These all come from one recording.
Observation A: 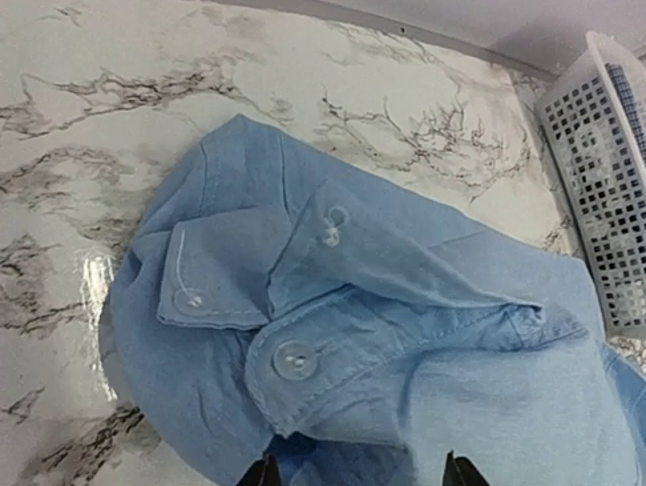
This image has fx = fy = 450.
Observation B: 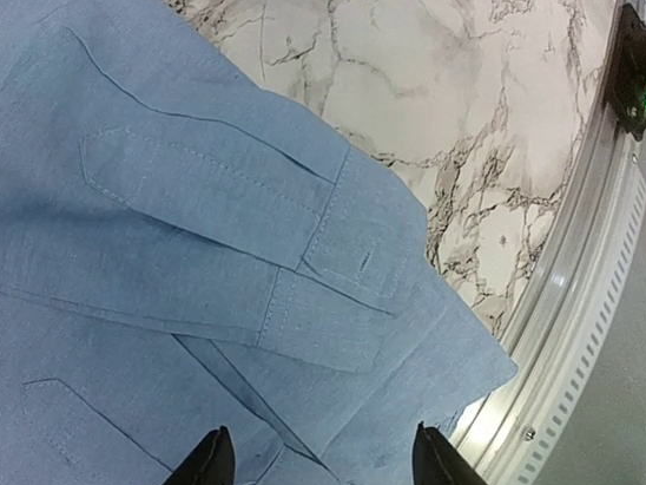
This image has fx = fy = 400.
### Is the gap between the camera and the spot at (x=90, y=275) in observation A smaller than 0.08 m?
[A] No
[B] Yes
A

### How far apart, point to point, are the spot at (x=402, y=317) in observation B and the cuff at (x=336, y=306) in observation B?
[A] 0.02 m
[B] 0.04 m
B

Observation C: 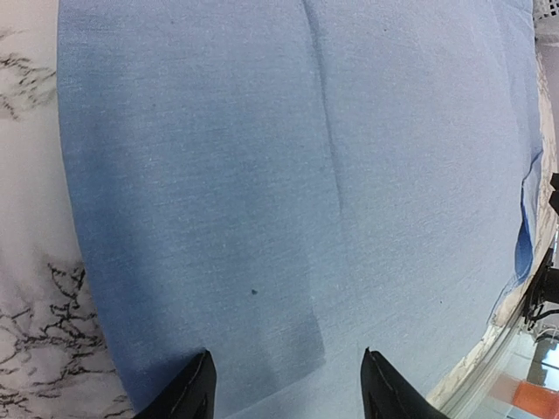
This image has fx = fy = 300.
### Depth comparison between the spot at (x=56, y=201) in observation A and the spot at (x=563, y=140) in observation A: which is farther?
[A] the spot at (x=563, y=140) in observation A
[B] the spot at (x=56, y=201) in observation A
A

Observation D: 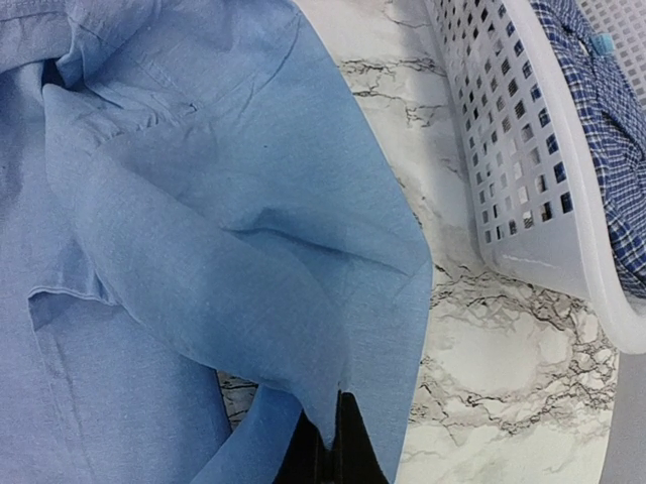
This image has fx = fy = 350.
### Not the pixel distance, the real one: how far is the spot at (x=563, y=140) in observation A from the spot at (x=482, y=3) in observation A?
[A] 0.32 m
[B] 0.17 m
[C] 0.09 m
B

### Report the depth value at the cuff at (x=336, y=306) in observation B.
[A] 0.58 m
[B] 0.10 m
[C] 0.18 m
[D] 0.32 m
C

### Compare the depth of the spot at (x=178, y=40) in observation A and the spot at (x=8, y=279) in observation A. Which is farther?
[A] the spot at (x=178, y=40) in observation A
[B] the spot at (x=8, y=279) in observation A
A

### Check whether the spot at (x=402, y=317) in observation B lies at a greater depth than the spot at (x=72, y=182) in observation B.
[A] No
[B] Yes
B

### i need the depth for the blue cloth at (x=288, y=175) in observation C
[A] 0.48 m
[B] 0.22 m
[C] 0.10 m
C

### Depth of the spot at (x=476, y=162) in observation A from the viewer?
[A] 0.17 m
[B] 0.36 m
B

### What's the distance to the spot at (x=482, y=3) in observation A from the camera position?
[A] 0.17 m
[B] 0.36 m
B

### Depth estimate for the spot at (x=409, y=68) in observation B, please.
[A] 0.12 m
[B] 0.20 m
B

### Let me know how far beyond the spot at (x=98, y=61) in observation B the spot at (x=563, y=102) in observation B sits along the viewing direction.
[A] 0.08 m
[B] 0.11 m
B

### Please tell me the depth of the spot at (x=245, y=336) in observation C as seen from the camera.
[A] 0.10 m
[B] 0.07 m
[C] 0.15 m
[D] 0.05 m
A

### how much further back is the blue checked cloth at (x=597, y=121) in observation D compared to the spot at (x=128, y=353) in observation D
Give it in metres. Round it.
0.03 m

